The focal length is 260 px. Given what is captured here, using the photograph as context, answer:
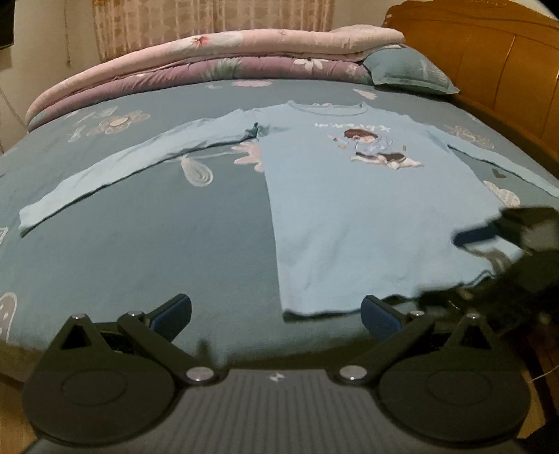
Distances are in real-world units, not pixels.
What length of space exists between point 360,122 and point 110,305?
0.54 m

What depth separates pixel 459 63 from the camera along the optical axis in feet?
2.52

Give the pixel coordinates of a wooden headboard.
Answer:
(489, 70)

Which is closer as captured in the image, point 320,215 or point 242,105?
point 320,215

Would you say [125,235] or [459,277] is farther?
[125,235]

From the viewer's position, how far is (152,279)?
196 mm

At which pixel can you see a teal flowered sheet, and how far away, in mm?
[140, 244], 224 mm

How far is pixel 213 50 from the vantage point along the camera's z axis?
2.681 feet

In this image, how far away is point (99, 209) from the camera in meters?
0.26

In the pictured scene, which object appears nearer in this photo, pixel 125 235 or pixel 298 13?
pixel 125 235

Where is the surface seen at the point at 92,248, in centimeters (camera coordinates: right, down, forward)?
(-18.9, 1.3, 21.8)

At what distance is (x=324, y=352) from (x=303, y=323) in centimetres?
2.6

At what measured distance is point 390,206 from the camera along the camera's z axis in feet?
0.90

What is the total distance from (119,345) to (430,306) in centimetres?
21.4

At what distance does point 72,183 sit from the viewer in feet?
1.02

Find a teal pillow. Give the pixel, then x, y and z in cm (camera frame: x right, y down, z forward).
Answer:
(409, 70), at (54.1, -68.1, 80.7)

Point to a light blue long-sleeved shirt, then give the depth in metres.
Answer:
(349, 217), 0.257 metres

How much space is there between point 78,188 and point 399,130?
60.5 cm

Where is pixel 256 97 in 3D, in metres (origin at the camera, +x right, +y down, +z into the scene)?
(-0.055, -0.372, 0.629)

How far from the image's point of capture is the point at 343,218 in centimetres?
25.6

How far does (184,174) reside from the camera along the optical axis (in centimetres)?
31.5
